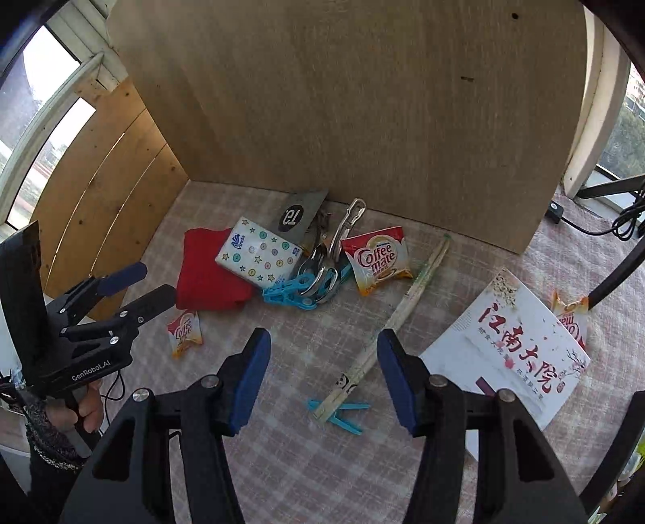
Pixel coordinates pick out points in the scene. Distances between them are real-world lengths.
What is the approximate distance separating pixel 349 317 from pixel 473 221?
0.474 feet

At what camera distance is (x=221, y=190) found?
1.208 feet

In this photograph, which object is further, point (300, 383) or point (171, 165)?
point (171, 165)

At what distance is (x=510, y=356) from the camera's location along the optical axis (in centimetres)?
12.9

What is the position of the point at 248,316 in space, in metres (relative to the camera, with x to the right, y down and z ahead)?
(-0.082, 0.052, 0.259)

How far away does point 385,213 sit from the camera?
251 mm

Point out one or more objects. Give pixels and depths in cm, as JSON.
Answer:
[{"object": "chopsticks", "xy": [400, 315], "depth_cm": 19.9}]

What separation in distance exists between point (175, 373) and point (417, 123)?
378 mm

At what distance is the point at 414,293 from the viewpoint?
0.204 m

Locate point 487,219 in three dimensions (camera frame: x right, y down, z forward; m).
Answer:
(0.144, -0.043, 0.181)

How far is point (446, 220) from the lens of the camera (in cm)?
21.1

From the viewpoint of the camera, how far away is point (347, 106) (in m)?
0.166

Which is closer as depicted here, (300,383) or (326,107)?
(326,107)

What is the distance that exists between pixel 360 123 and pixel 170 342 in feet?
1.136

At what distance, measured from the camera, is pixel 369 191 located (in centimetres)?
23.6

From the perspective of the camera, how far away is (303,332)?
0.762 feet

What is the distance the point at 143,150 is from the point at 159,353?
36.2 centimetres

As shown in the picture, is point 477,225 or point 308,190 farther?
point 308,190
